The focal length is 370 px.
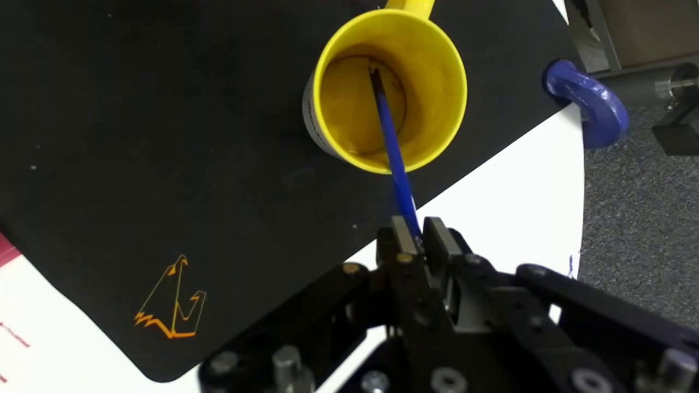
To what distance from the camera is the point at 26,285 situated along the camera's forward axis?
0.877 ft

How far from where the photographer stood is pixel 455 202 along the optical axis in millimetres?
313

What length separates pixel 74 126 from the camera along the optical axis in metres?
0.25

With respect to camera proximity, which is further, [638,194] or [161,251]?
[638,194]

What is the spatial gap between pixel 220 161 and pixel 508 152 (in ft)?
0.76

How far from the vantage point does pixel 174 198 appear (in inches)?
10.75

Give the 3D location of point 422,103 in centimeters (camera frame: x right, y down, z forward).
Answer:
(5.2, -6.1, 24.7)

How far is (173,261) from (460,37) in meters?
0.28

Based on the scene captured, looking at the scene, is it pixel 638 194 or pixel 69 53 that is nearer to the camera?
pixel 69 53

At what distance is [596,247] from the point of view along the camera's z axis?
3.999 feet

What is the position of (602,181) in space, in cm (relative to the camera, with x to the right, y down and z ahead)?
(81.7, -4.6, 118.4)

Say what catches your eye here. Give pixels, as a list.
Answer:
- blue pencil [392, 138]

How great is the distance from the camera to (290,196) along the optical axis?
11.33 inches

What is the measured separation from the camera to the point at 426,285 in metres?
0.10

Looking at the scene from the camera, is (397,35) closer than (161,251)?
Yes

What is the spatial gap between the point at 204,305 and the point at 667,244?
1.55m

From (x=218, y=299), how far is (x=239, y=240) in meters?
0.05

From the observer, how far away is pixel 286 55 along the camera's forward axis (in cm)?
27.0
